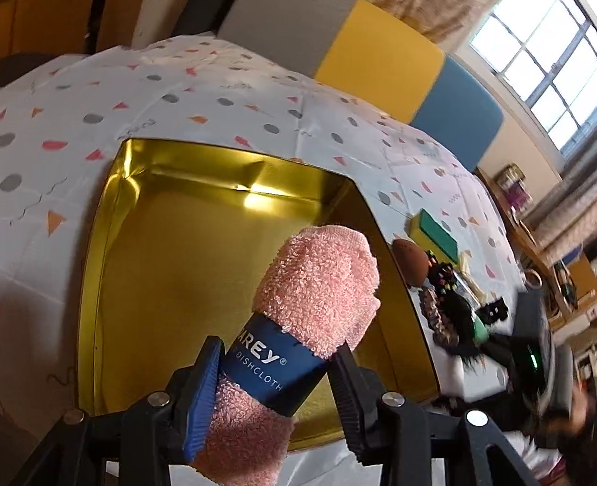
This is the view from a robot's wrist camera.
> The spot at (x=232, y=193) nearer to the lens than the spot at (x=406, y=47)?
Yes.
> is the spot at (x=336, y=213) behind the spot at (x=179, y=388) depth-wise
Yes.
> Depth reading at the spot at (x=238, y=185)?
About 0.335 m.
